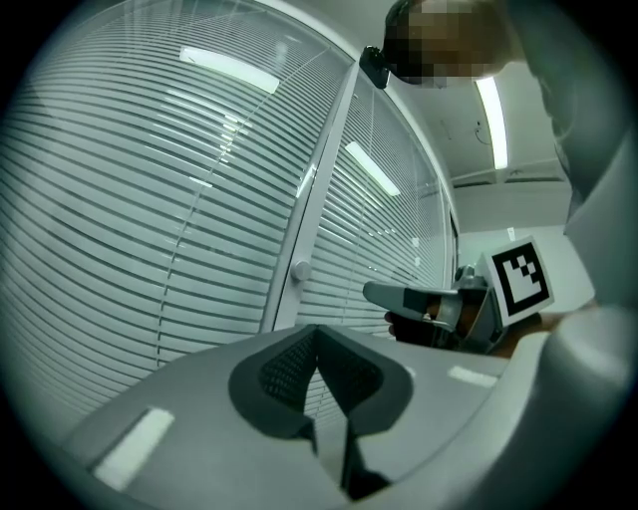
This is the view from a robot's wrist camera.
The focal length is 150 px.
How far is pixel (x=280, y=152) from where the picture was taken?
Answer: ~25.1 centimetres
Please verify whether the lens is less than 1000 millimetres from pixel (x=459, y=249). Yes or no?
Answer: no
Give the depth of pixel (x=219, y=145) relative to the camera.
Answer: ~18.5 centimetres
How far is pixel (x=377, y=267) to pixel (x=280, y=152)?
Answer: ~37.0 centimetres
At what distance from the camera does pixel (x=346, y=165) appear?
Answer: ~35.6 centimetres
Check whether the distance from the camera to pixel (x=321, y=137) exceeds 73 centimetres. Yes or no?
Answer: no
